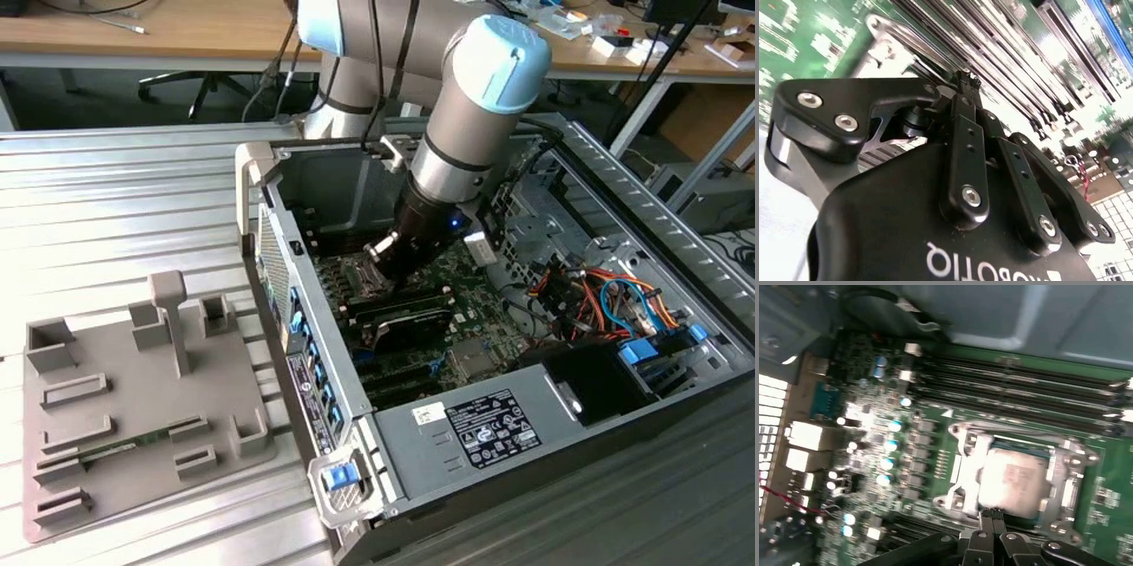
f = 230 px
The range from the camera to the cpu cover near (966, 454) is 166 mm.
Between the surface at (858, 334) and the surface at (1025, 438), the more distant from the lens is the surface at (858, 334).
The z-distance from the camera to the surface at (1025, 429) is 162 mm.
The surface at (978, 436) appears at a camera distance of 164 mm.
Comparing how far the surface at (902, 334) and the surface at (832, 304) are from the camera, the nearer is the surface at (832, 304).
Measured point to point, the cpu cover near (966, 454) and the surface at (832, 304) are 131 mm apart.
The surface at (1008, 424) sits 165 mm from the camera.
